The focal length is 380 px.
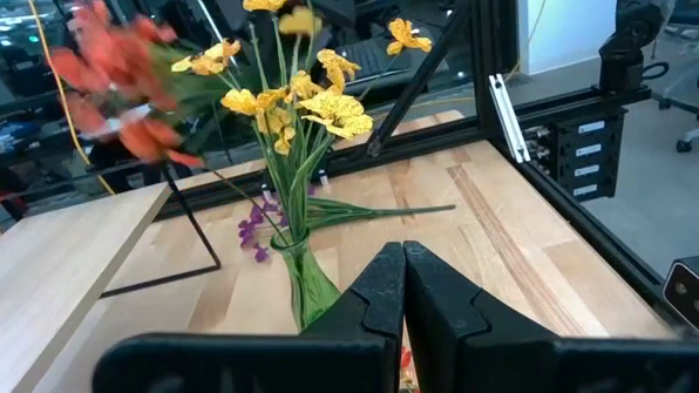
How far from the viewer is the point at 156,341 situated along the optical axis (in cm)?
3.7

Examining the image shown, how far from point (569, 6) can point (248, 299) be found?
367.6 centimetres

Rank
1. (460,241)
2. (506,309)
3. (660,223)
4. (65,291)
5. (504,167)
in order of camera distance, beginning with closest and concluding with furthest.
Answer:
(506,309)
(65,291)
(460,241)
(504,167)
(660,223)

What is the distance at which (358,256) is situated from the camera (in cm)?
50.4

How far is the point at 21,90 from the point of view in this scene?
9.292ft

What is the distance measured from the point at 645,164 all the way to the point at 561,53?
1.595 m

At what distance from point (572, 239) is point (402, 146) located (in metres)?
0.360

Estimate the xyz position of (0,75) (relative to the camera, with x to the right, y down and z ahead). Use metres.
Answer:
(-2.520, -0.873, 2.775)

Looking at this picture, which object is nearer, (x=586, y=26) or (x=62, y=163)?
(x=62, y=163)

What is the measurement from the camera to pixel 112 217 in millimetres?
425

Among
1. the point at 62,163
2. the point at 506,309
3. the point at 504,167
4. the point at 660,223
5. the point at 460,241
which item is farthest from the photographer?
the point at 62,163

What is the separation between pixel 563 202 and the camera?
19.26 inches

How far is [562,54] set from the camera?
10.696 ft

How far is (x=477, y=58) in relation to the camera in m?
0.629

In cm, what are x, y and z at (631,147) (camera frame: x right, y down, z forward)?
(173.6, -30.3, 227.6)

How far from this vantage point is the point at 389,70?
37.94 inches

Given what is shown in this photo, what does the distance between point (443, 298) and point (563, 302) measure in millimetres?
361

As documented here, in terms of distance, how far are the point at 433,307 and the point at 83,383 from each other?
0.511 metres

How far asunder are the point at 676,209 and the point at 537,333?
225.0 cm

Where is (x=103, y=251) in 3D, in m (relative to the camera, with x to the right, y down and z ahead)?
(-0.234, 0.052, 0.363)

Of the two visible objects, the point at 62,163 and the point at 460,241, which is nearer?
the point at 460,241

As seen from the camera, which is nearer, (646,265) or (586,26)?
(646,265)

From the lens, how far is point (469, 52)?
637 millimetres
